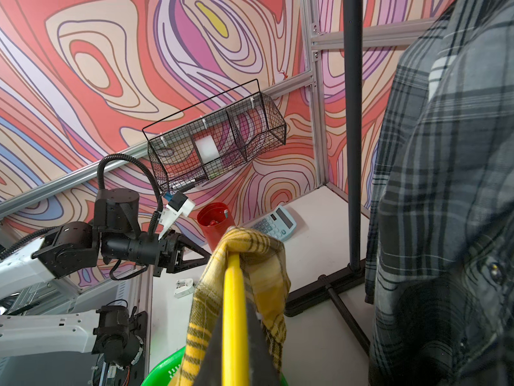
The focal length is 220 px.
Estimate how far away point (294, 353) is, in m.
0.46
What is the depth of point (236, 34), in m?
0.58
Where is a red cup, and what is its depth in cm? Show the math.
Position in the image: (217, 225)
Endpoints: (202, 231), (232, 217)
Apparent size = √((232 − 202)² + (231 − 217)²) = 33 px
Real size ≈ 9.6 cm
Distance = focal length × real size ÷ apparent size = 220 × 9.6 ÷ 33 = 64.0 cm
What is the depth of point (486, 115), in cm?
12.5
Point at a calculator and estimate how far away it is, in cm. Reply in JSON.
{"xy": [279, 224], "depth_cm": 72.4}
